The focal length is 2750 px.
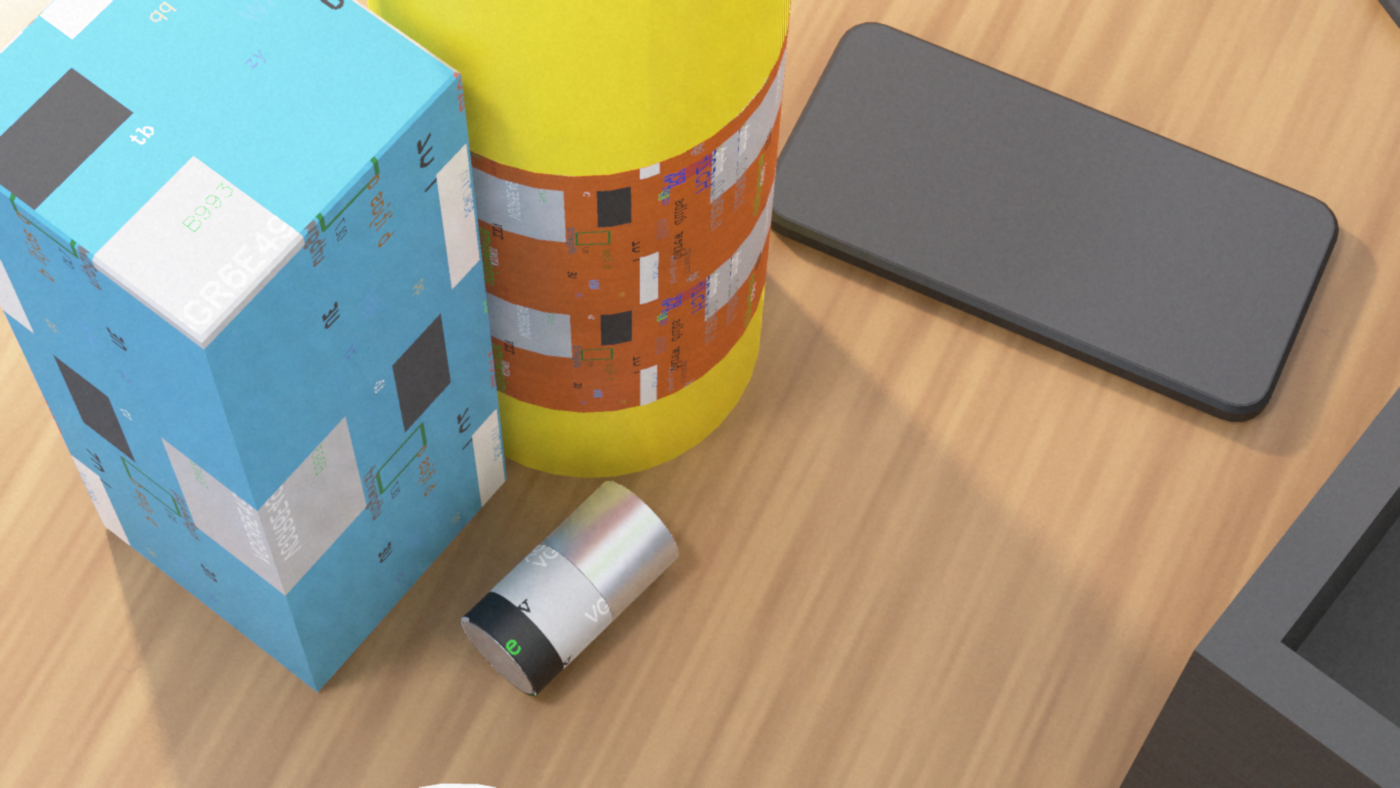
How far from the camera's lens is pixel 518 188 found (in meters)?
0.563

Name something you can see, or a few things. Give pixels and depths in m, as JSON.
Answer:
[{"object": "box", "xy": [254, 299], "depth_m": 0.501}]

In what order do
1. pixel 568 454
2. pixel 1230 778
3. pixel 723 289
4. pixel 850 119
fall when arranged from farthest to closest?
1. pixel 850 119
2. pixel 568 454
3. pixel 723 289
4. pixel 1230 778

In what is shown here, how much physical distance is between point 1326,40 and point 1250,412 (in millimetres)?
120

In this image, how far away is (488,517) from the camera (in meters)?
0.690

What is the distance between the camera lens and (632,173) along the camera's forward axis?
55.7 centimetres

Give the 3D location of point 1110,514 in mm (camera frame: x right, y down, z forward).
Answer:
(104, 30, 694)

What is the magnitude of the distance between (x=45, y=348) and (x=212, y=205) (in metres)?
0.093

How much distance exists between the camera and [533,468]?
696 mm

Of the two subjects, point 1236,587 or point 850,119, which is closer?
point 1236,587

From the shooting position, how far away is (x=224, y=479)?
1.844ft

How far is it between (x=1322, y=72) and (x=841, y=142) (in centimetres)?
13.6

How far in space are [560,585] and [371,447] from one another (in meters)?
0.077

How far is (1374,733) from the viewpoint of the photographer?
54.5 centimetres

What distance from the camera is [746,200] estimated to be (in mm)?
603

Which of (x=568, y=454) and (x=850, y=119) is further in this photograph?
(x=850, y=119)

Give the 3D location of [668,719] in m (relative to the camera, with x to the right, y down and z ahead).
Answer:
(-0.008, 0.079, 0.669)

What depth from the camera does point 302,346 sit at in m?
0.532
